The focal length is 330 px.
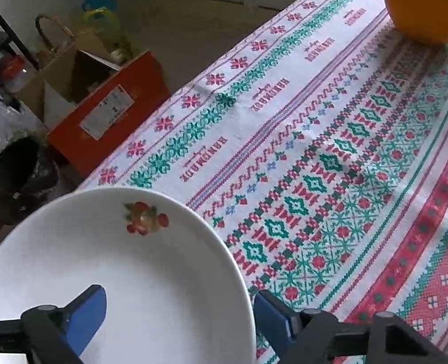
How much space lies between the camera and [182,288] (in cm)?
16.4

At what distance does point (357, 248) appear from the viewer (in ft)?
0.539

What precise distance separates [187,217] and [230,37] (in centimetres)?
125.3

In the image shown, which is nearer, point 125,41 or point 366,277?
point 366,277

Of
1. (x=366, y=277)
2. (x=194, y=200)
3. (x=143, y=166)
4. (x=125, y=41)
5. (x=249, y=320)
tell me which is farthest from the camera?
(x=125, y=41)

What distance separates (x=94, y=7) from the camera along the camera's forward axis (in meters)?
1.274

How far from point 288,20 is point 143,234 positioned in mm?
238

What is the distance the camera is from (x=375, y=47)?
0.244 m

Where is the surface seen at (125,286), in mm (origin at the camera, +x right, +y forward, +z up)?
(-55, 175, -59)

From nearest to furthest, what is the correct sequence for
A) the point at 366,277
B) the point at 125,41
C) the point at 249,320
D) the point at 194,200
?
1. the point at 249,320
2. the point at 366,277
3. the point at 194,200
4. the point at 125,41

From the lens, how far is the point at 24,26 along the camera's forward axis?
1.194 meters

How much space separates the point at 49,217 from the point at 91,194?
3.4 cm

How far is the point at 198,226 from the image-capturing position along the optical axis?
0.474 ft

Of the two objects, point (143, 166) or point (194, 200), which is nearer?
point (194, 200)

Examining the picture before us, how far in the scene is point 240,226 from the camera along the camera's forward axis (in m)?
0.186

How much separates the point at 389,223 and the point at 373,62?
0.456ft

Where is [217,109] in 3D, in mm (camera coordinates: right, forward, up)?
(-4, 240, 53)

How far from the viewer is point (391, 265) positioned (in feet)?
0.506

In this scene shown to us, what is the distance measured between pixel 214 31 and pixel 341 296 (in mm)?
1340

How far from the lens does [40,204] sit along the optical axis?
714 mm

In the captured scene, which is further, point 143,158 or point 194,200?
point 143,158

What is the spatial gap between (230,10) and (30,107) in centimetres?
88.4

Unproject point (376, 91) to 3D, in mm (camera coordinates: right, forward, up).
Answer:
(113, 218, 67)
